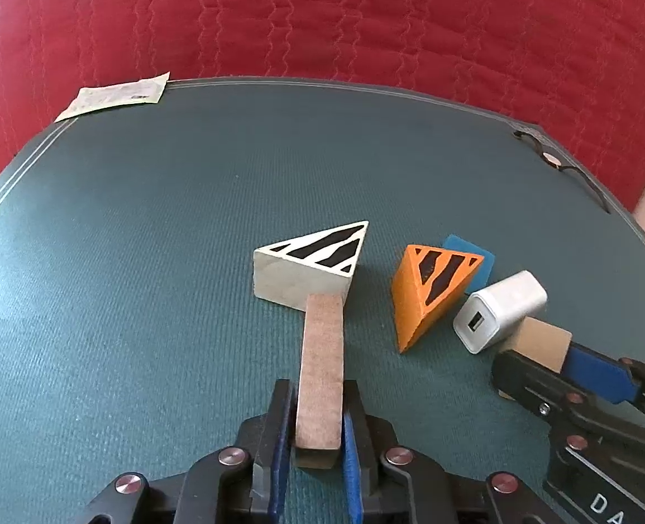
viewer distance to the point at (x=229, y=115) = 325 millimeters
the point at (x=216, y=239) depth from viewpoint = 188 millimeters
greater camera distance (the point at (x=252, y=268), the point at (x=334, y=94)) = the point at (x=334, y=94)
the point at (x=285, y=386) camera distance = 110 millimeters
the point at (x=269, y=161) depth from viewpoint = 259 millimeters
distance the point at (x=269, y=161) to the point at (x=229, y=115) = 112 millimeters
